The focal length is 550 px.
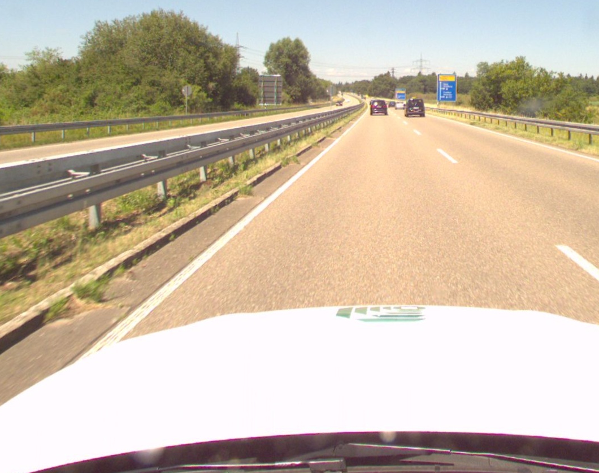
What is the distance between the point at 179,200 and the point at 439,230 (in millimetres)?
3919

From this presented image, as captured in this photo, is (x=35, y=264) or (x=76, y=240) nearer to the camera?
(x=35, y=264)

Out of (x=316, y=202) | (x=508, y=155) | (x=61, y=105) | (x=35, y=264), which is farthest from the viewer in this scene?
(x=61, y=105)

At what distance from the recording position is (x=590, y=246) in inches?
219

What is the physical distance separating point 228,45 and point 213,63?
3599mm

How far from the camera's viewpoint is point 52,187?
17.9 feet

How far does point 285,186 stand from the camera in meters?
10.4

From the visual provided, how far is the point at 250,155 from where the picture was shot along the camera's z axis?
14663 mm

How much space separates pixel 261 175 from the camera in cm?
1114

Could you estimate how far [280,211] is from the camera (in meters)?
8.03

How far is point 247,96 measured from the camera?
70.9 metres

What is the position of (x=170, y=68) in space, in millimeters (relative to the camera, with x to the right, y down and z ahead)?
(-11825, -15169, 50217)

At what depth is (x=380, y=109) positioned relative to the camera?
187ft

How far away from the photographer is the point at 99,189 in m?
6.36

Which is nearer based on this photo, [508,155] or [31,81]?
[508,155]

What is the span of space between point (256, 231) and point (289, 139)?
45.3ft

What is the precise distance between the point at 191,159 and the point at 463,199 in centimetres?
444

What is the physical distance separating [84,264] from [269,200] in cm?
405

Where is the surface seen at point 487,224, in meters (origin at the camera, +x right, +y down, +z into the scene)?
(2.32, -0.12, 6.68)

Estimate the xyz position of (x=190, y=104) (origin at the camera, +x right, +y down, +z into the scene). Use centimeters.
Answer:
(-930, -1116, 4751)

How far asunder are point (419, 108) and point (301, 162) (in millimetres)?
37634

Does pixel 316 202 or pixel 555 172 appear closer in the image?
pixel 316 202

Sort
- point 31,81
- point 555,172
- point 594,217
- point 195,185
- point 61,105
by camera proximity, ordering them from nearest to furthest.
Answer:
point 594,217 → point 195,185 → point 555,172 → point 61,105 → point 31,81
